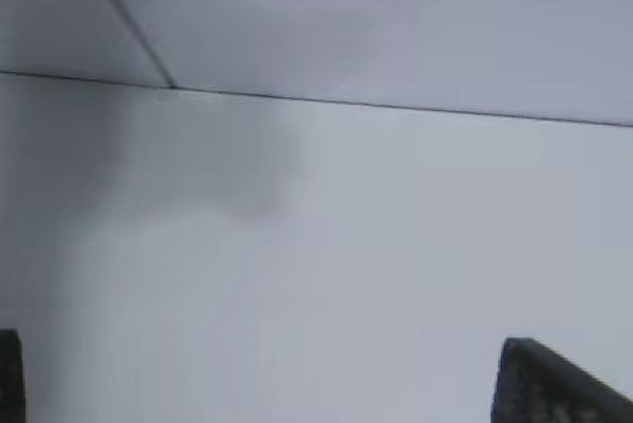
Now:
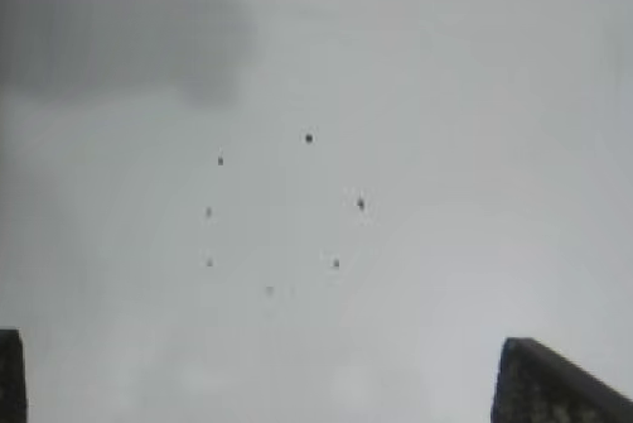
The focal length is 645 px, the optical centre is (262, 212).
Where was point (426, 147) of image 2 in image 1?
out of view
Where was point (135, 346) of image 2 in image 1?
out of view
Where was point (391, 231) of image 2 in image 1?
out of view
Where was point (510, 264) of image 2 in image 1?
out of view
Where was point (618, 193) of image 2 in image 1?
out of view
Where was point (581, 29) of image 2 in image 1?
out of view
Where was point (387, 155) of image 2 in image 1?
out of view
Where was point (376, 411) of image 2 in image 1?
out of view
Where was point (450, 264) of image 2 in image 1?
out of view
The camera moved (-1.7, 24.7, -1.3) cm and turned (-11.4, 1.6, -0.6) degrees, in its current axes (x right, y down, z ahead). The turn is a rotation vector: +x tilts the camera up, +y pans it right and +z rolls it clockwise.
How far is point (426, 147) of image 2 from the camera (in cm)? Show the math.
In image 1: out of view, so can't triangulate
Depth by eye ≈ 31.0 cm
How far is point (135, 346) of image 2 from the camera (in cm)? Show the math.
In image 1: out of view, so can't triangulate
Depth by eye ≈ 31.5 cm
